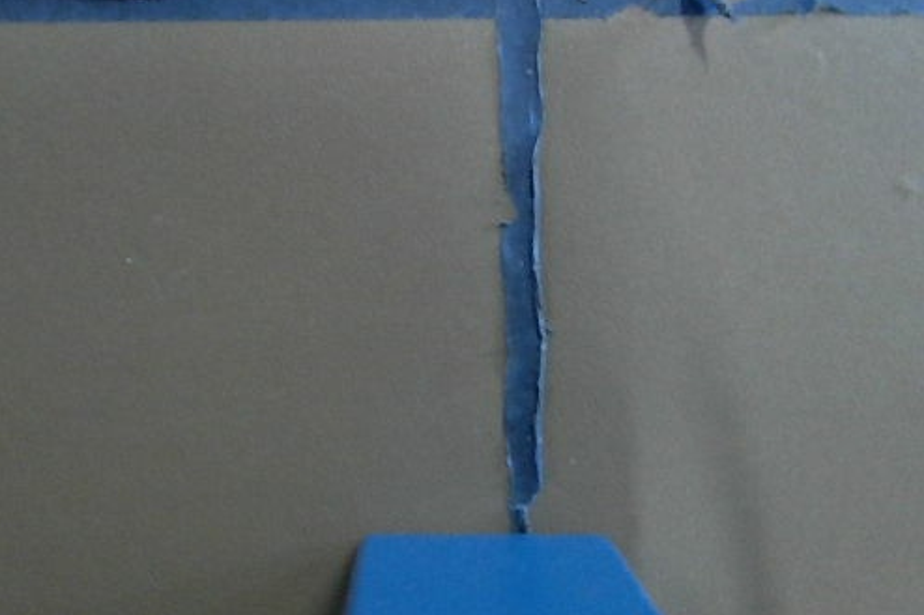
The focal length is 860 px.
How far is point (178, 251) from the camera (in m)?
0.177
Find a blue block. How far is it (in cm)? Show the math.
Location: (444, 606)
Opposite edges: (348, 605), (653, 605)
Apparent span = 653 - 348 = 305 px
True span ~ 4.8 cm
Depth = focal length * true span / apparent span = 860 * 4.8 / 305 = 13.5 cm
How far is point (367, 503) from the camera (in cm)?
17.5
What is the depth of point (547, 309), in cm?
17.7
